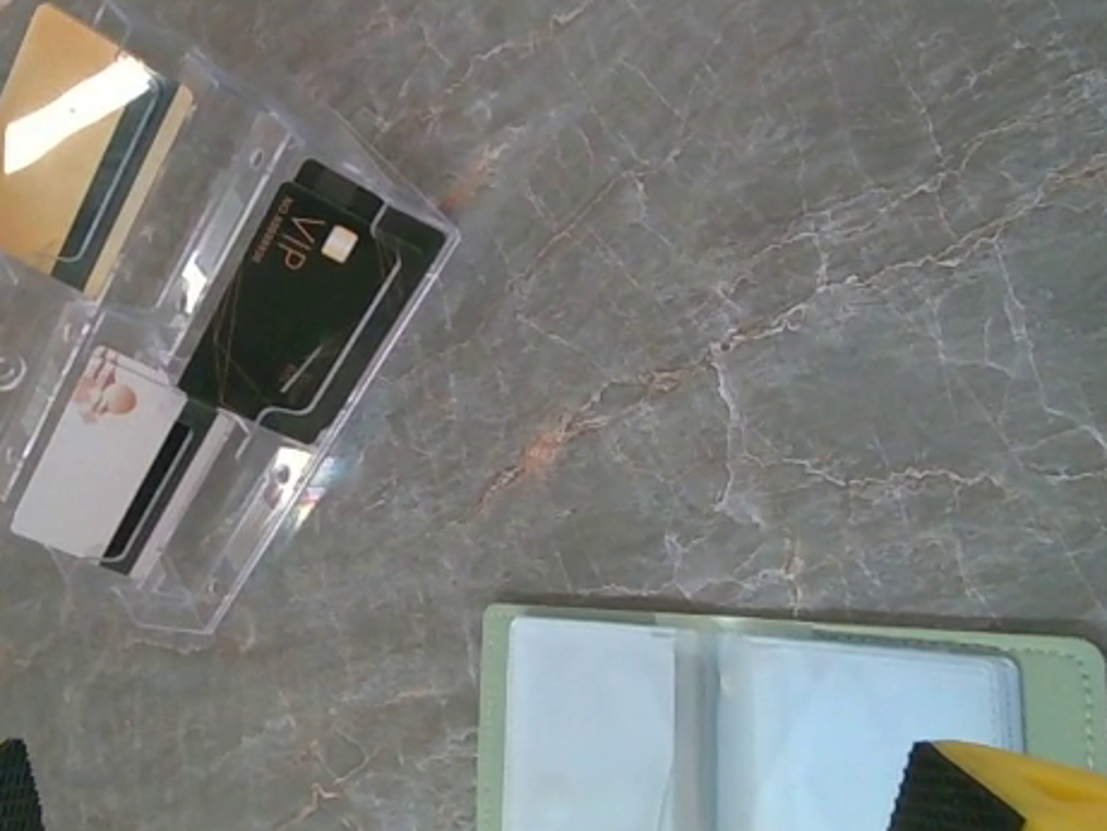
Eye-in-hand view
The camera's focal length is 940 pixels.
Q: Tell me how wide the white credit card at column 111, row 428 is. I need it in m. No need to be exact. Digits only.
A: 0.04
Q: What is the depth value of the white credit card at column 111, row 428? I need it in m. No need to be exact. Digits only.
A: 0.35
